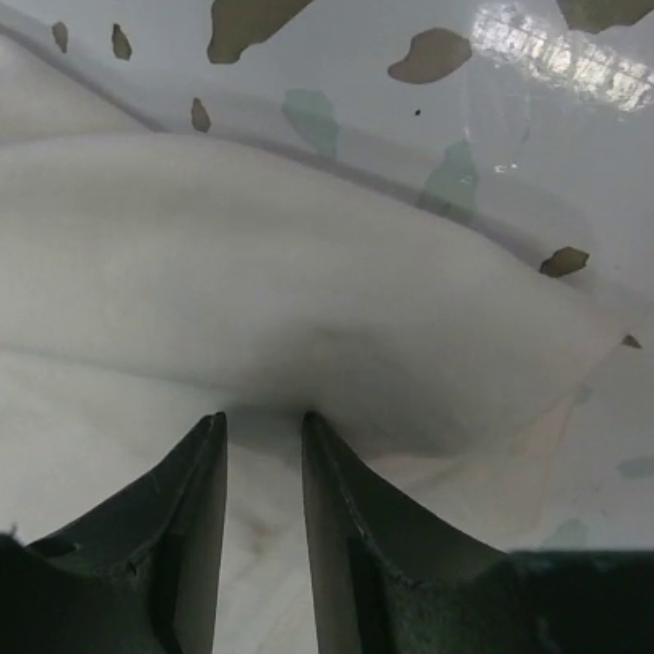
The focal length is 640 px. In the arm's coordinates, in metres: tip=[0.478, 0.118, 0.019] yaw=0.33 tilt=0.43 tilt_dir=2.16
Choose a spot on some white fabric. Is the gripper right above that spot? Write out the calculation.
White fabric: at (0, 294)
Where the gripper would land: (264, 418)
Offset right in the image ≈ -0.061 m
Offset up in the image ≈ 0.029 m
Image right, in the arm's axes = (cos(yaw), sin(yaw)) = (cos(0.33), sin(0.33)) = (0.946, 0.324)
Image up, in the arm's axes = (-sin(yaw), cos(yaw)) = (-0.324, 0.946)
Move = offset right × image right + offset up × image up = -0.061 × (0.946, 0.324) + 0.029 × (-0.324, 0.946) = (-0.067, 0.008) m
Target = tip + move = (0.478, 0.118) + (-0.067, 0.008) = (0.411, 0.126) m
Length of the move = √((-0.067)² + 0.008²) = 0.067 m
Lined up (within 0.02 m)? 0.067 ≥ 0.02, so no
